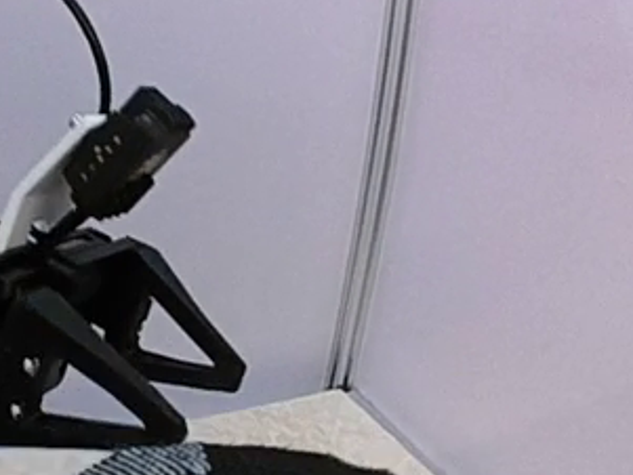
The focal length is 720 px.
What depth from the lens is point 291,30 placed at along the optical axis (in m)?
0.816

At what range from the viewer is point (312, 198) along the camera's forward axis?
3.002ft

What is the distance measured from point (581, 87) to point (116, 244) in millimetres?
523

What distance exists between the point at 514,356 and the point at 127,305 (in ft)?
1.793

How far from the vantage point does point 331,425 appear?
91.5cm

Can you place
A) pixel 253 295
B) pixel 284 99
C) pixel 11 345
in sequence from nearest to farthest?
pixel 11 345, pixel 284 99, pixel 253 295

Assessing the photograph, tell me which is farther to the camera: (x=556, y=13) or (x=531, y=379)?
(x=531, y=379)

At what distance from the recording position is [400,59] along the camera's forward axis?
35.03 inches

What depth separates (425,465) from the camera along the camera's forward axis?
0.873m

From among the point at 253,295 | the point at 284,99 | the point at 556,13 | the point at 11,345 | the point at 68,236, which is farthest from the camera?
the point at 253,295

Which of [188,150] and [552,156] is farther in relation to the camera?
[188,150]

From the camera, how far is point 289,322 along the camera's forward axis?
968 mm

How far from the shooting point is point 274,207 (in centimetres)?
88.7

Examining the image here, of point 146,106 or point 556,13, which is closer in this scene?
point 146,106

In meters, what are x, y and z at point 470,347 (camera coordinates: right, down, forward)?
(0.182, 0.128, 0.828)

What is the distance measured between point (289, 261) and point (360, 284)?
4.64 inches

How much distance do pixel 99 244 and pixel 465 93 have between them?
0.586 metres

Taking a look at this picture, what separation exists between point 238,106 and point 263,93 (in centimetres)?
3.5

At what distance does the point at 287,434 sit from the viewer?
88.4cm

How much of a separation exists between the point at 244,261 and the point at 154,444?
0.636 metres

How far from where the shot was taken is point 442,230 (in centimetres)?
86.2

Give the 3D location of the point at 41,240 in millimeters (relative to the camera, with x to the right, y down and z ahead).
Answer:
(-114, 1, 284)

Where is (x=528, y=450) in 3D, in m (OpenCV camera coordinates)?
(0.240, 0.231, 0.751)
